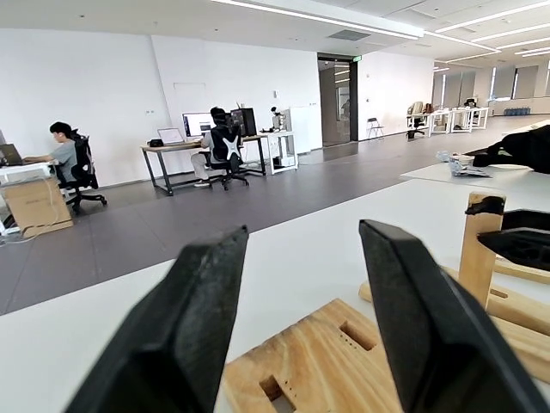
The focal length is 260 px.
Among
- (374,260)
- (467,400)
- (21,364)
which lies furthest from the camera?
(21,364)

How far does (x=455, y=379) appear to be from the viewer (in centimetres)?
5.4

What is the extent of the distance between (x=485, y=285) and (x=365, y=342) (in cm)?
12.2

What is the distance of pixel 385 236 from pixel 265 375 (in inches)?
7.23

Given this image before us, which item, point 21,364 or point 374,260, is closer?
point 374,260

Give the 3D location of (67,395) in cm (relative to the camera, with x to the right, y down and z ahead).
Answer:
(-20.1, 16.0, 23.4)

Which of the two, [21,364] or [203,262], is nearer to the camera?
[203,262]

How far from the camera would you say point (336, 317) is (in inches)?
10.16

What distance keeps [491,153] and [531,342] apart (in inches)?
32.67

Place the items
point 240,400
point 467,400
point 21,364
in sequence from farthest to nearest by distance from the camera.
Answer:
1. point 21,364
2. point 240,400
3. point 467,400

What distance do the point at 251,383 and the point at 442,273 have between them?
0.192 m

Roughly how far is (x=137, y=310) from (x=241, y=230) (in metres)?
0.042

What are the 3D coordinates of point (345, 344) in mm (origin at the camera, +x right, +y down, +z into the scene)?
(50, 108, 226)

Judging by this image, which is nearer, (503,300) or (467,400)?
(467,400)

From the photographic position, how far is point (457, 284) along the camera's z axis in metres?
0.062

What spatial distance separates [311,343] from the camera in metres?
0.230

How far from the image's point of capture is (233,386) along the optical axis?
0.203 meters

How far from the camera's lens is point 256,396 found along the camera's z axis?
0.195m

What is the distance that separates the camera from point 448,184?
79.0 cm

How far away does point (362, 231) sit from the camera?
9.5 cm

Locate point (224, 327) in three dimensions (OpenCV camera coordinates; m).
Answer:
(-0.018, 0.031, 0.074)

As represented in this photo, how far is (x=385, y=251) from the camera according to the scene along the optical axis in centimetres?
7.4

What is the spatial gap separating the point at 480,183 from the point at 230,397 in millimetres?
853
